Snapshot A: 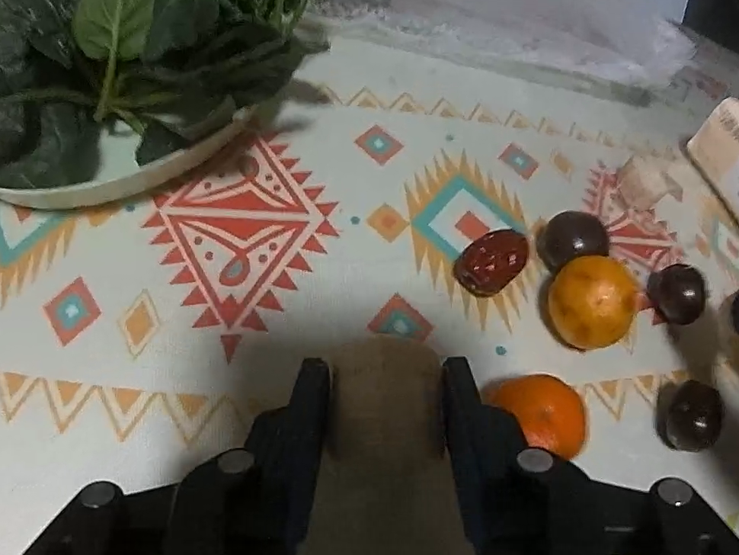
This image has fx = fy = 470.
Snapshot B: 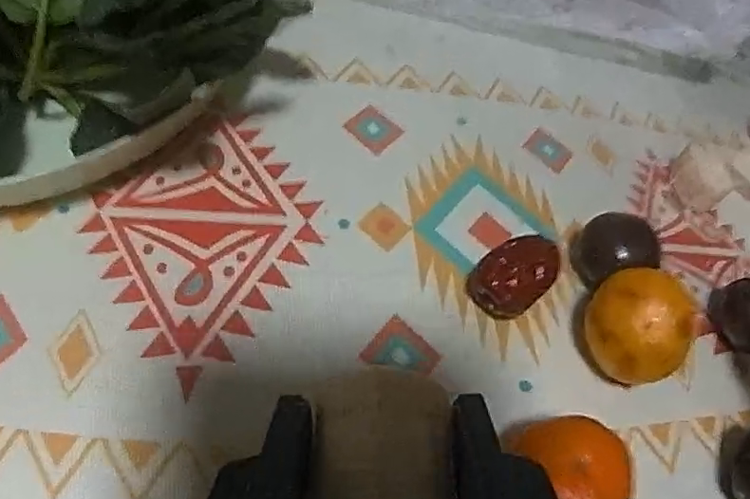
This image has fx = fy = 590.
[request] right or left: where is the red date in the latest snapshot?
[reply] Right.
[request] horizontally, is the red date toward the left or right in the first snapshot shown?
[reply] Right.
